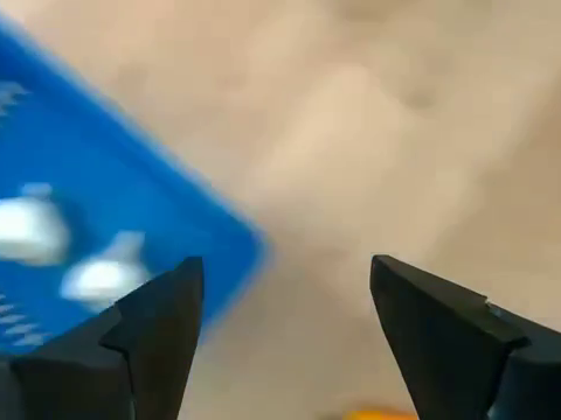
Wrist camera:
What is the direct line distance between the spot at pixel (291, 78) and the spot at pixel (324, 49)? (Unit: cm)
Answer: Looks like 2.3 centimetres.
Give an estimate of the distance between the spot at pixel (465, 162) and the spot at pixel (318, 313). (Unit: cm)
Answer: They're about 10.9 centimetres apart.
Determine whether the spot at pixel (2, 282) is positioned at a distance of less than 10 centimetres from the camera. Answer yes or no.
Answer: no
Please report the distance between the lens and the spot at pixel (291, 47). (Unit: cm)
Answer: Maybe 19.8 centimetres.
Quick one: depth of the spot at pixel (324, 49)? (Unit: cm)
Answer: 20.0 centimetres or so.
Checking: how far is the spot at pixel (318, 313) from my camera right now? (Unit: cm)
Answer: Depth: 19.1 centimetres.
How far off is the spot at pixel (465, 162) from whoever took this picture? (Unit: cm)
Answer: Roughly 20.3 centimetres from the viewpoint.
Is the spot at pixel (291, 78) nearer than 30 centimetres to the camera or not? Answer yes or no.
Answer: yes
